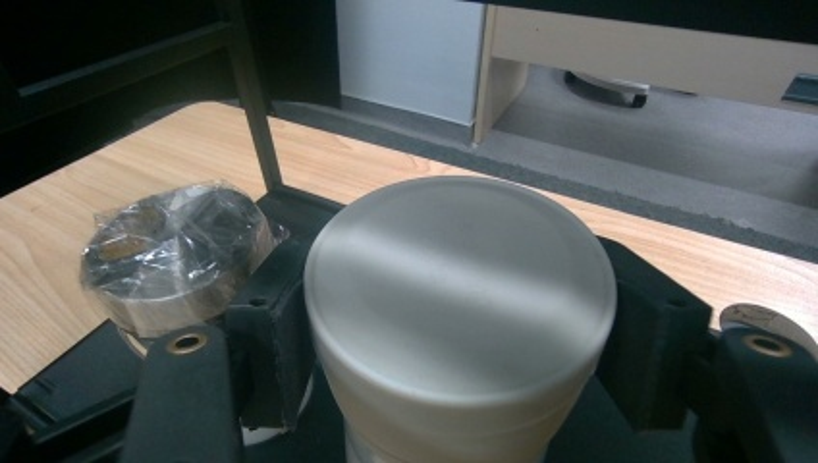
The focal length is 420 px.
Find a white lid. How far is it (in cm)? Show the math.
Pixel: (462, 286)
Opposite edges: (305, 290), (614, 290)
Size in pixels = 614 − 305 = 309 px
Physical size ≈ 5.6 cm
Distance = focal length × physical size / size in pixels = 420 × 5.6 / 309 = 7.6 cm
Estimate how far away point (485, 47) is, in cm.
147.1
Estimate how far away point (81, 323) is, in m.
0.28
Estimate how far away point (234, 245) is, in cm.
12.8
